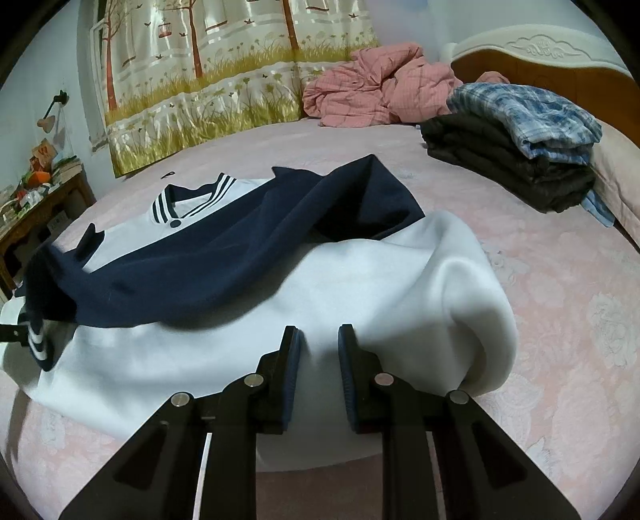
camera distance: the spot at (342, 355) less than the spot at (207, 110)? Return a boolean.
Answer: True
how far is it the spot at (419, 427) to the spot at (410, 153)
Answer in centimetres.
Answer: As the crow flies, the spot at (419, 427) to the spot at (410, 153) is 51 cm.
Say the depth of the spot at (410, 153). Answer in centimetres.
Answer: The camera sees the spot at (410, 153) at a depth of 44 cm.
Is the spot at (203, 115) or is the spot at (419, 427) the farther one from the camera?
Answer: From the camera's viewpoint, the farther of the spot at (203, 115) and the spot at (419, 427) is the spot at (203, 115).
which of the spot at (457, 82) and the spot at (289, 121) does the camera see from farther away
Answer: In this photo, of the spot at (457, 82) and the spot at (289, 121), the more distant one is the spot at (289, 121).
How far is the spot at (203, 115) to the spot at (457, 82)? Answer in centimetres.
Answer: The actual distance between the spot at (203, 115) and the spot at (457, 82) is close to 118 cm.
